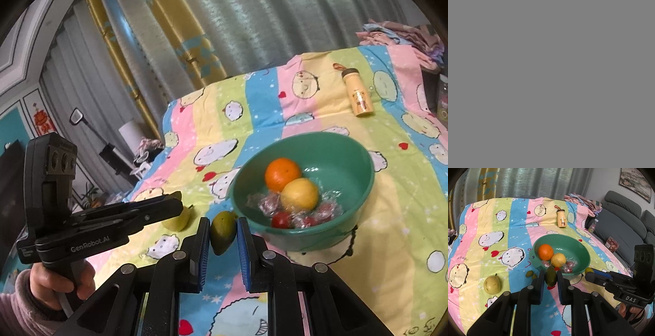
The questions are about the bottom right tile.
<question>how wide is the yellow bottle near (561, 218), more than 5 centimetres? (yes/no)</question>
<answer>yes</answer>
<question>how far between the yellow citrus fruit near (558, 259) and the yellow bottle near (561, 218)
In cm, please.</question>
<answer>39</answer>
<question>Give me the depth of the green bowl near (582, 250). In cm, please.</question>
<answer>31</answer>
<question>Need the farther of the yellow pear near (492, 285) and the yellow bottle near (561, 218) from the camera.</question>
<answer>yellow bottle</answer>
